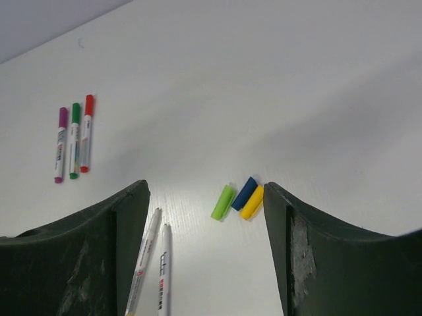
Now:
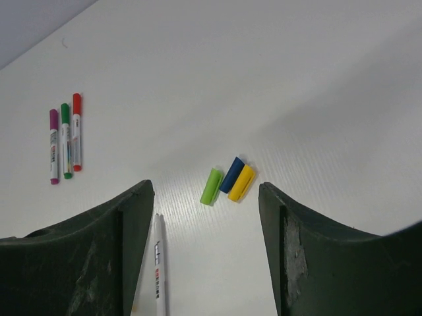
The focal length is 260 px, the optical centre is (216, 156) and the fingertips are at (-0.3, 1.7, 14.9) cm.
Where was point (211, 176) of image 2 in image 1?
[223, 192]
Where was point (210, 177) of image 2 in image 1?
[222, 193]
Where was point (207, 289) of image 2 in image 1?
[212, 304]
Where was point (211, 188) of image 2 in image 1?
[223, 204]
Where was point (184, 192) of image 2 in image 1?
[195, 205]
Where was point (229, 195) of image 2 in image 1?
[240, 212]
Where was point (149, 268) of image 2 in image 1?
[153, 278]
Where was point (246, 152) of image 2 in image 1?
[259, 172]
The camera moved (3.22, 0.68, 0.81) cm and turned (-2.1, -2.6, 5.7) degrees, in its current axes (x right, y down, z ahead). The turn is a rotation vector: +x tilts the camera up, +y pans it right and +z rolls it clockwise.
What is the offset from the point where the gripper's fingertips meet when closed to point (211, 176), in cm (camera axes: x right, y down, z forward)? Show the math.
Same point in image 1: (223, 192)
Lens distortion: small
With the camera's turn undone = (223, 192) rotated by (2.1, 2.6, -5.7) degrees = (238, 181)
Disparity in x = 238 - 211 = 27 px
Pixels from centre = 238 - 216 = 22 px
Depth = (focal length * move right - pixels from centre * move ahead) / disparity = (260 * 3.22 - 22 * 0.81) / 27 = (837.2 - 17.82) / 27 = 819.38 / 27 = 30.3 cm
Right of the camera = (x - centre x) * depth / focal length = (211 - 216) * 30.3 / 260 = -0.6 cm
Down from the camera = (y - centre y) * depth / focal length = (176 - 156) * 30.3 / 260 = 2.3 cm
Offset = (right, down, depth) - fingertips = (-0.6, 2.3, 30.3) - (-0.3, 1.7, 14.9) = (-0.3, 0.6, 15.4) cm
Between the fingers? no
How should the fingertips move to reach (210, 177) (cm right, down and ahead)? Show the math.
Same point in image 1: (222, 193)
Lens distortion: small
With the camera's turn undone = (222, 193) rotated by (2.1, 2.6, -5.7) degrees = (237, 182)
Disparity in x = 237 - 210 = 27 px
Pixels from centre = 237 - 216 = 21 px
Depth = (focal length * move right - pixels from centre * move ahead) / disparity = (260 * 3.22 - 21 * 0.81) / 27 = (837.2 - 17.01) / 27 = 820.19 / 27 = 30.4 cm
Right of the camera = (x - centre x) * depth / focal length = (210 - 216) * 30.4 / 260 = -0.7 cm
Down from the camera = (y - centre y) * depth / focal length = (177 - 156) * 30.4 / 260 = 2.5 cm
Offset = (right, down, depth) - fingertips = (-0.7, 2.5, 30.4) - (-0.3, 1.7, 14.9) = (-0.4, 0.8, 15.5) cm
Between the fingers? no
